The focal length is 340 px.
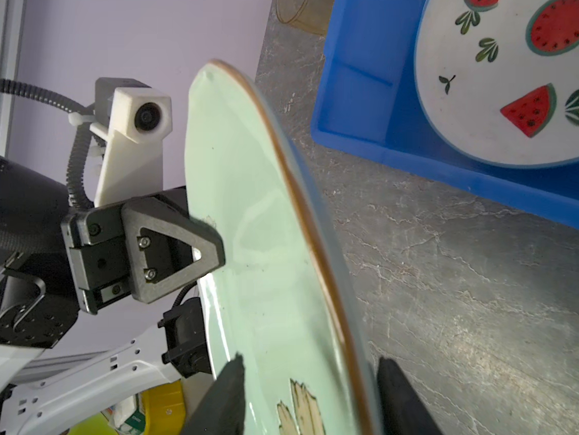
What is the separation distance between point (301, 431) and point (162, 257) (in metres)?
0.158

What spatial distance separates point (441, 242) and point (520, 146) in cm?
11.3

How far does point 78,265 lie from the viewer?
23.7 centimetres

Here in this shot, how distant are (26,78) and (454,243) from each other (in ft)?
2.196

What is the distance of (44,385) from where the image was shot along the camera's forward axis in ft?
1.506

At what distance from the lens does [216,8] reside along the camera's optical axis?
2.138 ft

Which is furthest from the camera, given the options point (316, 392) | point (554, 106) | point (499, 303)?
point (499, 303)

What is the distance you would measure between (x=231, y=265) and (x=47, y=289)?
0.196 metres

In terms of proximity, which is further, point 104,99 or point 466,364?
point 466,364

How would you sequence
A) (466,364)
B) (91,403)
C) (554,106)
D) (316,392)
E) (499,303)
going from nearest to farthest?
(316,392), (554,106), (499,303), (466,364), (91,403)

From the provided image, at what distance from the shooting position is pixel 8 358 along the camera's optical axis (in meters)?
0.333

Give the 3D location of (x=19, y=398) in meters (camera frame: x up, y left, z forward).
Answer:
(-0.192, 0.311, 0.440)

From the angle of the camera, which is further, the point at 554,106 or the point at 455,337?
the point at 455,337

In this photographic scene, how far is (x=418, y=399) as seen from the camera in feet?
0.261

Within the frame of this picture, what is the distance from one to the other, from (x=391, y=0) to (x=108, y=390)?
521mm

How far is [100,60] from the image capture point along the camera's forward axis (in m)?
0.602

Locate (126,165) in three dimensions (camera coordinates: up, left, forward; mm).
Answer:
(36, 113, 247)

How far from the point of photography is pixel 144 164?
0.844 ft

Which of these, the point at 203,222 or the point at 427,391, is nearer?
the point at 203,222

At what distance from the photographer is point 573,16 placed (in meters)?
0.203

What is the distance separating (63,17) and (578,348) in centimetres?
75.8

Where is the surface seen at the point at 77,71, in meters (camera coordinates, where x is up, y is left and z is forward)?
(0.237, 0.362, 0.593)

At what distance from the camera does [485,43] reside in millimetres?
252
